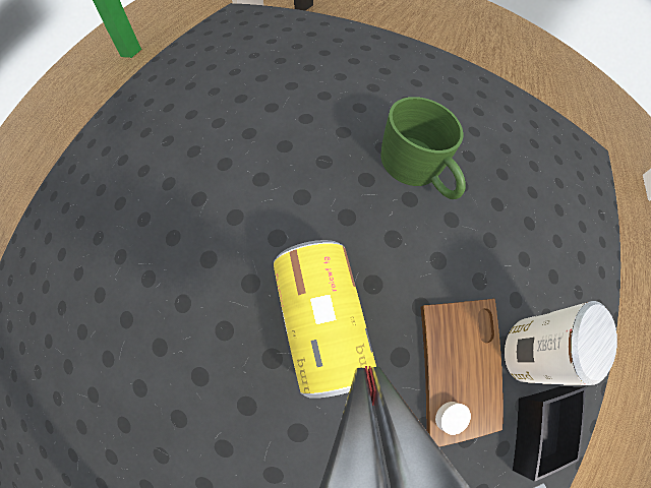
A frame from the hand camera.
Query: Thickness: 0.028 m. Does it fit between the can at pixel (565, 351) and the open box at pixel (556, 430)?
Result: Nope
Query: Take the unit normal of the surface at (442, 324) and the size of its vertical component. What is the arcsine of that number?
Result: 90°
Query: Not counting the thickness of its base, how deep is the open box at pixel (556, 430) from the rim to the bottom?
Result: 0.040 m
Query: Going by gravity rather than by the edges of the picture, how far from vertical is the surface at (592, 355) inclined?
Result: 90°
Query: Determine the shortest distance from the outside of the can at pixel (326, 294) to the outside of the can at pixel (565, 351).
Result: 0.149 m
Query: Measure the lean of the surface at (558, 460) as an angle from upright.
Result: 0°
